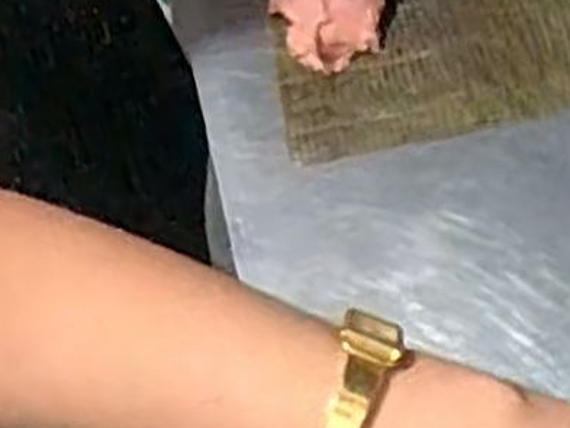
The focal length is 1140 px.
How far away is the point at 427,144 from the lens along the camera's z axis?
54.1cm

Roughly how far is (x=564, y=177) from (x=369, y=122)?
0.324ft

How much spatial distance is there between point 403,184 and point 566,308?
0.097m

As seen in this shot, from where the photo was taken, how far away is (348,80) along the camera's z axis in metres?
0.564

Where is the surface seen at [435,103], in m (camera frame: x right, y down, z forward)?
(0.072, -0.053, 0.544)

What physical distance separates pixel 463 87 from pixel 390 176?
57 millimetres

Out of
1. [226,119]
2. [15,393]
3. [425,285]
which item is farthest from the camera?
[226,119]

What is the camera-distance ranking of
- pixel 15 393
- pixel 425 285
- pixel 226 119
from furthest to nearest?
1. pixel 226 119
2. pixel 425 285
3. pixel 15 393

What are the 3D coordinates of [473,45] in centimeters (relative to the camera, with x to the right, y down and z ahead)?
(9.2, -8.2, 55.0)

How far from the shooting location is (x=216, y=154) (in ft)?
1.849

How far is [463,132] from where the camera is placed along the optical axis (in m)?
0.539

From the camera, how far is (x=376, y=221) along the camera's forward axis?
0.527m

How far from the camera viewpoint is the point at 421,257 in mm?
515

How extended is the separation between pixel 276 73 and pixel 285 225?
0.278 feet

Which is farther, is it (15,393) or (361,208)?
(361,208)

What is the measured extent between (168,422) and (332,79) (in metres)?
0.272

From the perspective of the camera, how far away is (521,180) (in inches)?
20.56

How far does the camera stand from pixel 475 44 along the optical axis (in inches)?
21.63

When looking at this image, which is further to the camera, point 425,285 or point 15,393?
point 425,285

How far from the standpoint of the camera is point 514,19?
0.549m

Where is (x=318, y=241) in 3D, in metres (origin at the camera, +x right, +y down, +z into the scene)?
(0.015, 0.013, 0.528)
